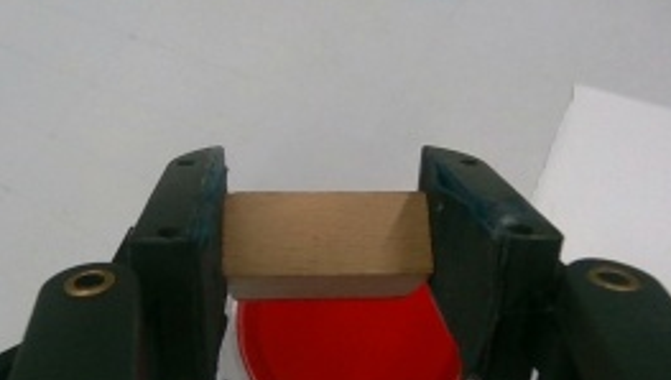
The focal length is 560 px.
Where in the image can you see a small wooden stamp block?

325,241

